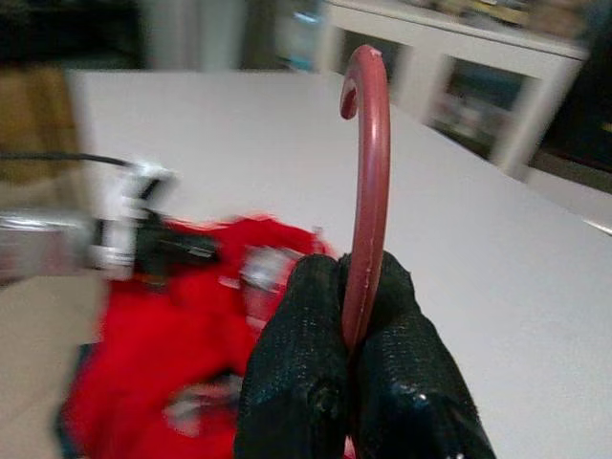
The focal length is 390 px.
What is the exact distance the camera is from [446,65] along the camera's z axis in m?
1.140

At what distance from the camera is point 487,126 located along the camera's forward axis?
1.183 metres

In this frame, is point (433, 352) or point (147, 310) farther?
point (147, 310)

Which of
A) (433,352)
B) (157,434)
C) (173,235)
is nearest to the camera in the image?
(433,352)

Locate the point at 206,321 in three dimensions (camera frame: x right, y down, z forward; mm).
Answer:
(-92, 88, 345)

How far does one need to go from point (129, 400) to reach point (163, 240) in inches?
5.61

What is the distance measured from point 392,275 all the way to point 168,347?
0.960ft

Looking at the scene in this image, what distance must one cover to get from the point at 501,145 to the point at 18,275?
1189mm

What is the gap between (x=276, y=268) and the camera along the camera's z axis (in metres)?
0.378

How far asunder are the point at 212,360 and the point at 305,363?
11.25 inches

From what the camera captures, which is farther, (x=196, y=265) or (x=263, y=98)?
(x=263, y=98)

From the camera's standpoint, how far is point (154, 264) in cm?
36.5

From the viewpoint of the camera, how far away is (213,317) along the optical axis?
13.76 inches

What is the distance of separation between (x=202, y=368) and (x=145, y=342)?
0.055 m

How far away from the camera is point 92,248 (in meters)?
0.344

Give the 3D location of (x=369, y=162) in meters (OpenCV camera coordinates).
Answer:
(0.010, -0.010, 0.063)

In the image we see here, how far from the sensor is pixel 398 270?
0.268ft

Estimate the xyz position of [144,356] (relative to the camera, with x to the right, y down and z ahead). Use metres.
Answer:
(-0.134, 0.108, 0.312)

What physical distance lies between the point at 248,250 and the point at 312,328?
35.4cm

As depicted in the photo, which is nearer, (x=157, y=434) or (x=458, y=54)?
(x=157, y=434)

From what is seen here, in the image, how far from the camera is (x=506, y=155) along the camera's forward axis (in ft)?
3.710

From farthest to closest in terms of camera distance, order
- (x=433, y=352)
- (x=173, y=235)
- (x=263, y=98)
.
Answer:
(x=263, y=98)
(x=173, y=235)
(x=433, y=352)

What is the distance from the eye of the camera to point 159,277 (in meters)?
0.365
